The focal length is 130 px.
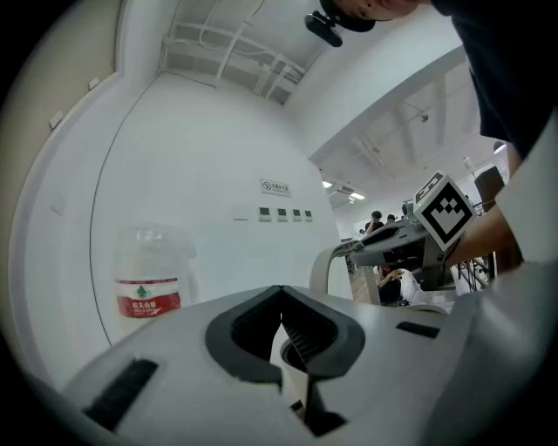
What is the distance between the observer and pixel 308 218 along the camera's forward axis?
1.035 metres

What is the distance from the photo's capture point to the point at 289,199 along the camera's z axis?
980 mm

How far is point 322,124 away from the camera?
123.4cm

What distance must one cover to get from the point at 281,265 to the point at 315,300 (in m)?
0.713

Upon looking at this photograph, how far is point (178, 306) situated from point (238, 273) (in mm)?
340

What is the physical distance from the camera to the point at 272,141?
1141 mm

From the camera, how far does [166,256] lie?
29.3 cm

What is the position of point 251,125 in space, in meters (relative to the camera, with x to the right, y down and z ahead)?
(-0.267, -0.913, 1.069)

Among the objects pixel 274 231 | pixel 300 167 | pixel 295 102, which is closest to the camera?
pixel 274 231

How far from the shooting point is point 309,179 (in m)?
1.240

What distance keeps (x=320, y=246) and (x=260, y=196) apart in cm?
60.0

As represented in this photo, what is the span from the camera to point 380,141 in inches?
109.94

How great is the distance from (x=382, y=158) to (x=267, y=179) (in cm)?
466.3

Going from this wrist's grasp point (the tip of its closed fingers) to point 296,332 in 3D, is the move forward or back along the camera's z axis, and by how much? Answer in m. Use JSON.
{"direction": "back", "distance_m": 0.028}

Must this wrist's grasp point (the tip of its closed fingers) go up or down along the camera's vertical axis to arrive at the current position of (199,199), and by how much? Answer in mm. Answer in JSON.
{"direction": "up", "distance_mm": 169}

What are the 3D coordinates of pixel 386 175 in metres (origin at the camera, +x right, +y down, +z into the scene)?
(4.418, -1.895, 4.400)

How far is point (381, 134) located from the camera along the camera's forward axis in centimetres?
257.2

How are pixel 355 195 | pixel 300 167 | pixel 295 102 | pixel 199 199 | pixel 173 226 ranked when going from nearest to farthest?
pixel 173 226, pixel 199 199, pixel 300 167, pixel 295 102, pixel 355 195

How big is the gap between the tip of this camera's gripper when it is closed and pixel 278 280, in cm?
67.2

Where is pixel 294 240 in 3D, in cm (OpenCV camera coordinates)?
(9.8, 13.4, 87.9)

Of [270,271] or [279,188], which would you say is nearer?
[270,271]

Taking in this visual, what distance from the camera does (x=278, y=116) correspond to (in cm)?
144.2

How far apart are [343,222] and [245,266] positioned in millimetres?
5540

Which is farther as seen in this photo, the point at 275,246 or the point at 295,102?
the point at 295,102

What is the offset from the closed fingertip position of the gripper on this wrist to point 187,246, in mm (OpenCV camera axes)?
(-296, 24, 247)

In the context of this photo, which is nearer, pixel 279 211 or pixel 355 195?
pixel 279 211

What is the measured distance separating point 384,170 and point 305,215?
5.236 meters
